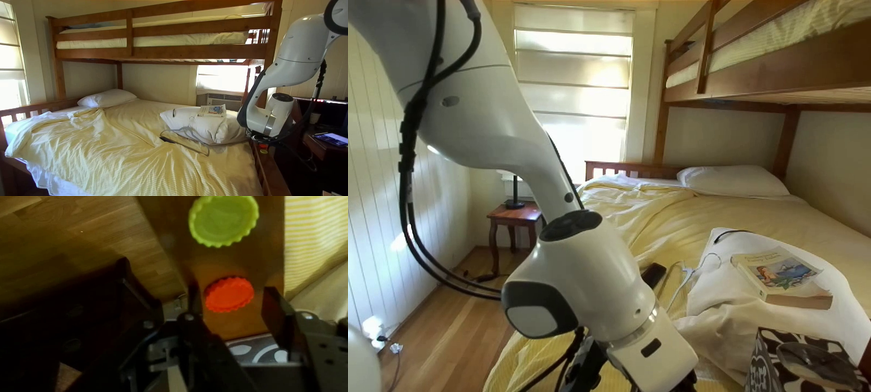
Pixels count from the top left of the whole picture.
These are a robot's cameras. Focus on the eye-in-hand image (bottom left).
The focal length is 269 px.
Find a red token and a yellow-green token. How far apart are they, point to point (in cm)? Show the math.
Red token: pixel (229, 294), depth ≈ 17.0 cm
Yellow-green token: pixel (224, 216), depth ≈ 12.3 cm
Offset across the image ≈ 4.1 cm
Depth offset = 17.0 − 12.3 = 4.7 cm
Distance = √(offset across the image² + depth offset²) = √(4.1² + 4.7²) = 6.2 cm
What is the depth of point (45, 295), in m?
1.433
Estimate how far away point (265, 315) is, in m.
0.165
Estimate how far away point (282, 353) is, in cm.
22.8
